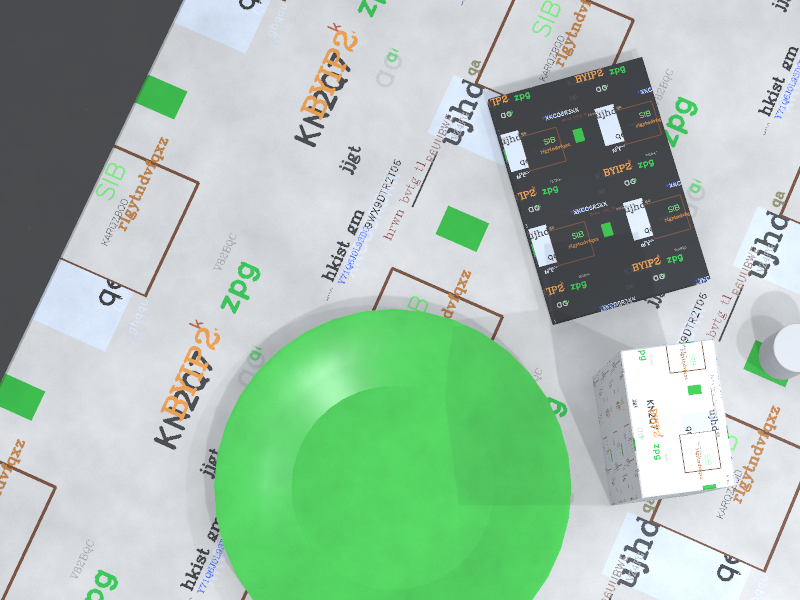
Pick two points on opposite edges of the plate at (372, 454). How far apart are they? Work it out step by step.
Actual size ≈ 24.9 cm
Endpoints: (217, 454), (567, 454)
Apparent size = 567 - 217 = 350 px
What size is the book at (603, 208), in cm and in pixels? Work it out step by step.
Actual size ≈ 17.3 cm
Endpoints: (565, 78), (631, 302)
Apparent size = √((631 - 565)² + (302 - 78)²) = 234 px
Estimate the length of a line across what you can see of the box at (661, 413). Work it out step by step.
Actual size ≈ 9.6 cm
Endpoints: (652, 347), (673, 497)
Apparent size = √((673 - 652)² + (497 - 347)²) = 151 px
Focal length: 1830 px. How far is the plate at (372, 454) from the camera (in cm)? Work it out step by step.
Distance = focal length · actual size / apparent size = 1830 · 24.9 / 350 = 130.2 cm
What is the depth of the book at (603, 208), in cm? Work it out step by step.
Distance = focal length · actual size / apparent size = 1830 · 17.3 / 234 = 135.3 cm
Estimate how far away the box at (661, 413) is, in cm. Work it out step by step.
Distance = focal length · actual size / apparent size = 1830 · 9.6 / 151 = 116.3 cm
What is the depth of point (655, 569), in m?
1.313
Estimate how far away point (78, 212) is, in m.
2.258
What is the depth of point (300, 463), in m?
1.320
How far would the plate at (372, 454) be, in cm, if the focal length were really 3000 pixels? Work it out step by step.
Distance = focal length · actual size / apparent size = 3000 · 24.9 / 350 = 213.4 cm
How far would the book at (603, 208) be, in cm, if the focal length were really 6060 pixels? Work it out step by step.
Distance = focal length · actual size / apparent size = 6060 · 17.3 / 234 = 448.0 cm
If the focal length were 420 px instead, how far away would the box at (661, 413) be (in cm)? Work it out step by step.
Distance = focal length · actual size / apparent size = 420 · 9.6 / 151 = 26.7 cm
